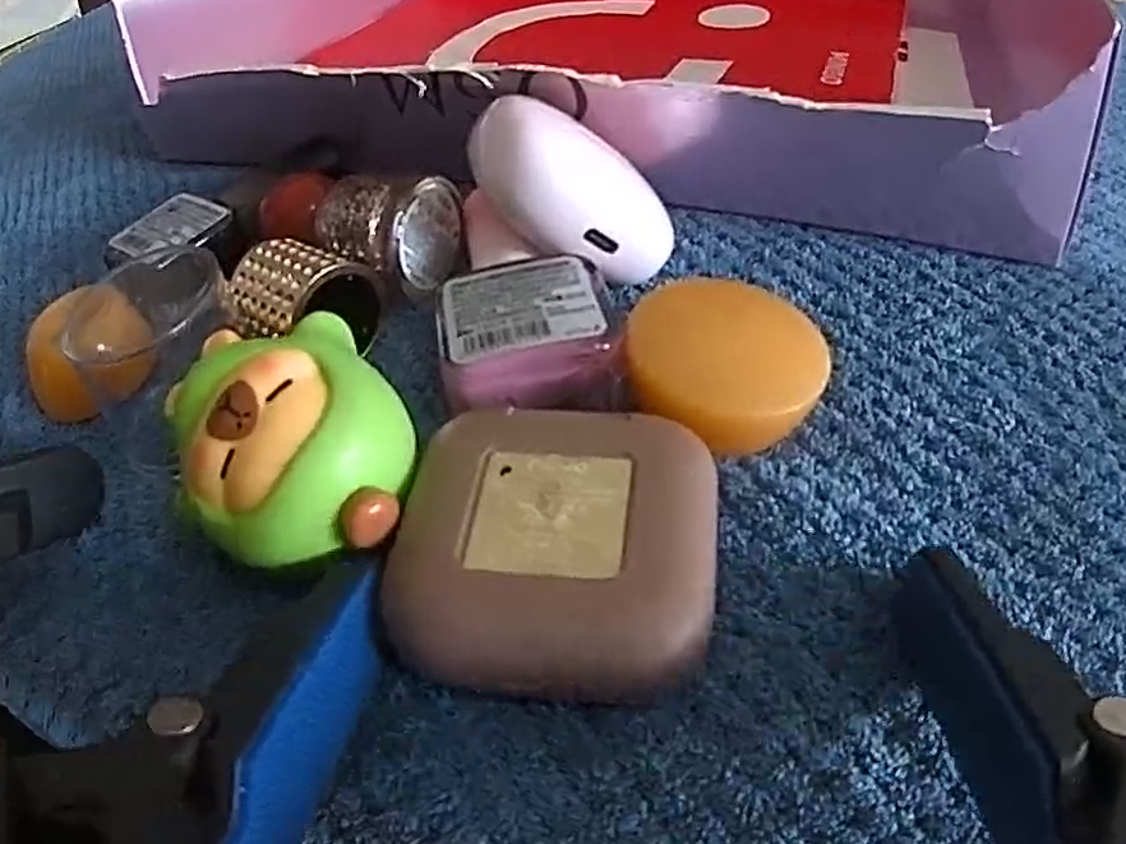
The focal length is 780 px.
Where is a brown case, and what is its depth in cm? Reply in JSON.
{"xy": [561, 552], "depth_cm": 10.7}
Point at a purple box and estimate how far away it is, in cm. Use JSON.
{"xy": [771, 181], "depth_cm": 19.2}
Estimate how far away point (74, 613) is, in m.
0.113
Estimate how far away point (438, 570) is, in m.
0.105
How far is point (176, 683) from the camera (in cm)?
10.5
